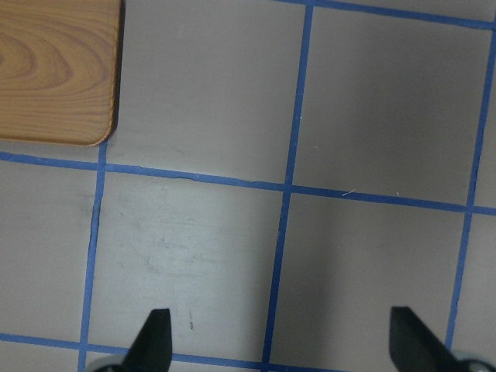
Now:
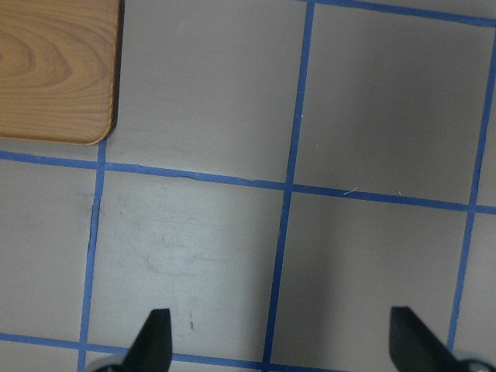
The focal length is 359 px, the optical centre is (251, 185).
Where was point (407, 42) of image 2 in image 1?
[404, 44]
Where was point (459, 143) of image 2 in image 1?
[457, 145]
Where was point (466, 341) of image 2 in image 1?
[464, 341]
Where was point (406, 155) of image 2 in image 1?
[404, 156]
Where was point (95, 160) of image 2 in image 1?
[96, 161]
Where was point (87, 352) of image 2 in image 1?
[88, 352]
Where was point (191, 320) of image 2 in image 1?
[190, 320]
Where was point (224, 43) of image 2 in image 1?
[223, 45]
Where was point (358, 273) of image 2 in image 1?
[357, 274]
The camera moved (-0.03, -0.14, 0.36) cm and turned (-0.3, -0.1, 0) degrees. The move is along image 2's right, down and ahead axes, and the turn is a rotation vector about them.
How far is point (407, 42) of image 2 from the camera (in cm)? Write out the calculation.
Same point in image 1: (404, 44)
Lens distortion: small
With the camera's turn undone = (404, 44) rotated by (0.3, 0.1, 0) degrees = (405, 42)
Disparity in x = 405 − 407 = -2 px, too small to triangulate
Depth ≈ 45.6 cm
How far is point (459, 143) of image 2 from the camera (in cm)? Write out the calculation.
Same point in image 1: (457, 145)
Lens distortion: small
With the camera's turn undone = (457, 145) rotated by (0.3, 0.1, 0) degrees = (458, 143)
Disparity in x = 458 − 459 = -1 px, too small to triangulate
Depth ≈ 46.3 cm
